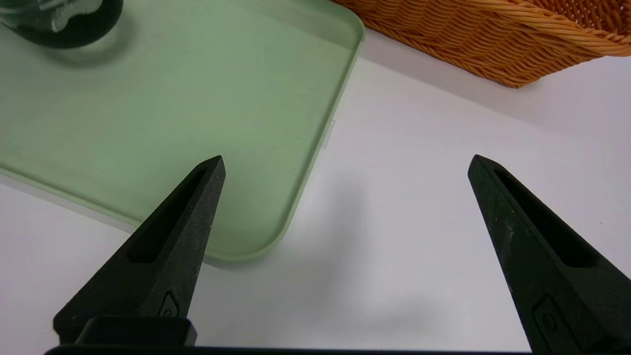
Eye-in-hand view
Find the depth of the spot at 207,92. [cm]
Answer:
Approximately 25.6 centimetres.
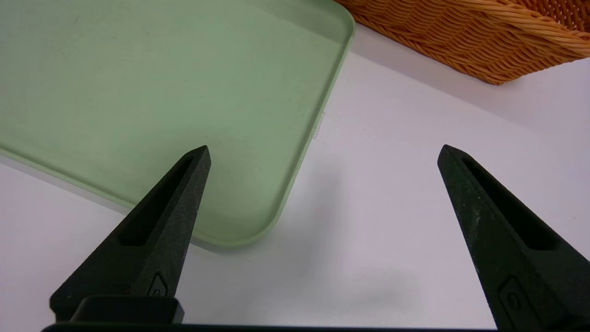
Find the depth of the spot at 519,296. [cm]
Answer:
Approximately 7.2 centimetres.
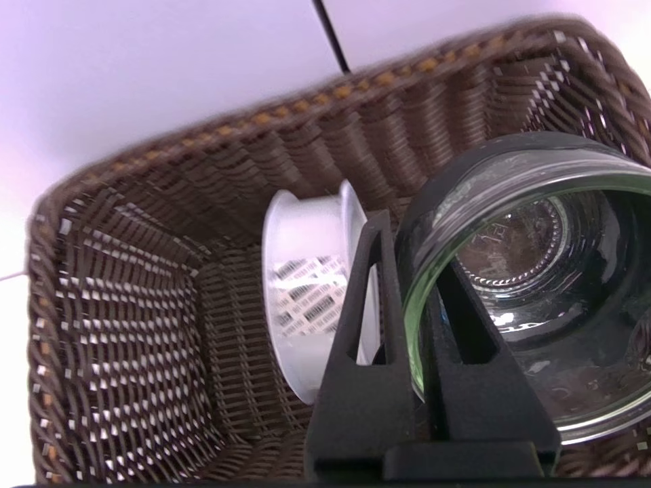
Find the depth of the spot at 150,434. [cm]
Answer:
Approximately 24.6 centimetres.
